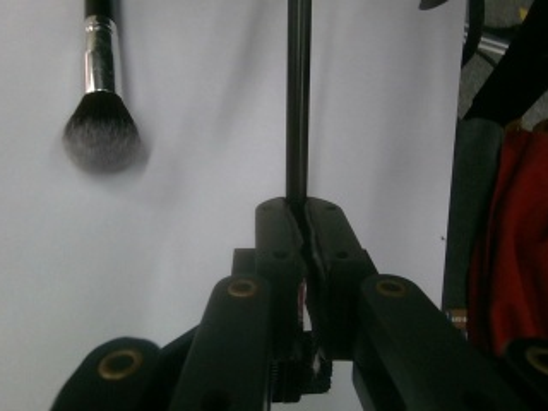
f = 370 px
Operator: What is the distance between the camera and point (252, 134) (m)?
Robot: 0.206 meters, roughly.
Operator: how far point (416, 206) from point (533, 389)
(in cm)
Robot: 16.7 centimeters
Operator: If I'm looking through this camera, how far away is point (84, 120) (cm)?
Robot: That's 16.5 centimeters.
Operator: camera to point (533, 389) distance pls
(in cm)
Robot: Approximately 5.0 centimeters.
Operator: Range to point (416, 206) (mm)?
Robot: 209 millimeters.
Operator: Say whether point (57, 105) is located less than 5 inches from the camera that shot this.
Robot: nope
